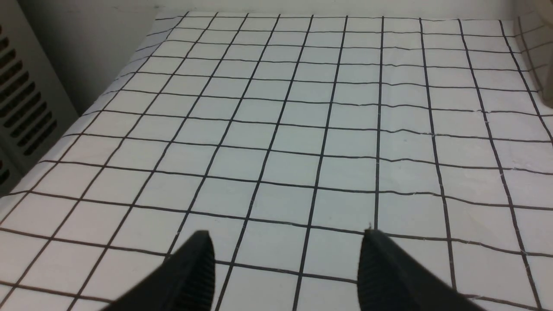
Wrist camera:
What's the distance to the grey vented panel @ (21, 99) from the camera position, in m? 0.627 meters
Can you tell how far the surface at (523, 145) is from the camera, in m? 0.337 meters
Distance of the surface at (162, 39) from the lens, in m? 0.539 meters
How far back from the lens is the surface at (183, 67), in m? 0.478 meters
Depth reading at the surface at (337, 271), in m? 0.260 meters
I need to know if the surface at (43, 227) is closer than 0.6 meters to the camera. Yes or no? yes
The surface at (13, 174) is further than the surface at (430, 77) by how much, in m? 0.211 meters
